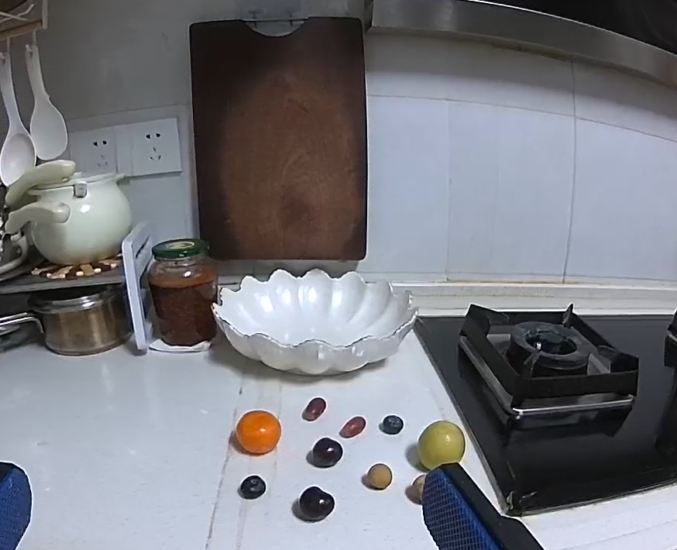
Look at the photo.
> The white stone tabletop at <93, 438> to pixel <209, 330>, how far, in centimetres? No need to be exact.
about 27 cm
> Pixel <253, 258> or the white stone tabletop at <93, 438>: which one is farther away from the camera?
pixel <253, 258>
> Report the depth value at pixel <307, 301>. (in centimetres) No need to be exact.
about 78 cm
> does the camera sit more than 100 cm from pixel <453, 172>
no
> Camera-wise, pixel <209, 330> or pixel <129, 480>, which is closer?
pixel <129, 480>
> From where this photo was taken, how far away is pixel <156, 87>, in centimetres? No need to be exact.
about 69 cm
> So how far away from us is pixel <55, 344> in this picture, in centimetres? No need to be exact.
about 62 cm
